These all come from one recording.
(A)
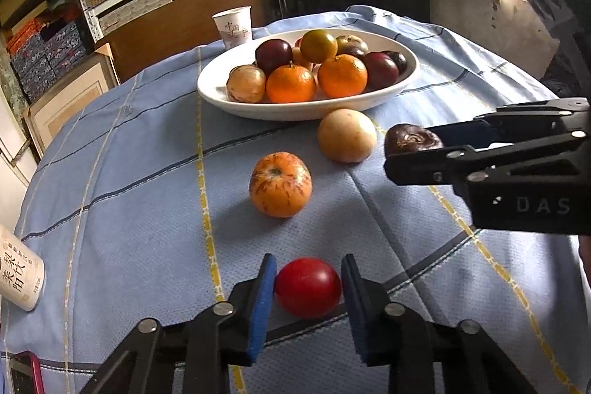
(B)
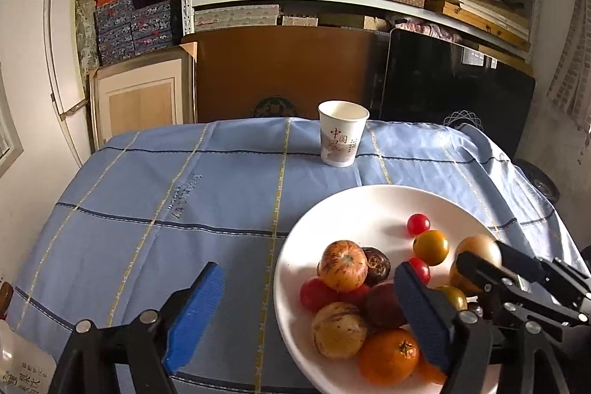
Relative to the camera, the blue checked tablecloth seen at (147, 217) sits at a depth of 0.28m.
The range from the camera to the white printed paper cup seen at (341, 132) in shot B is 0.34m.
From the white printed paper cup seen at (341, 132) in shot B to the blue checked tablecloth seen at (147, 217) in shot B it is 0.29m.
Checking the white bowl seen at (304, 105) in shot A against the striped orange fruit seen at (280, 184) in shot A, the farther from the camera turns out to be the white bowl.
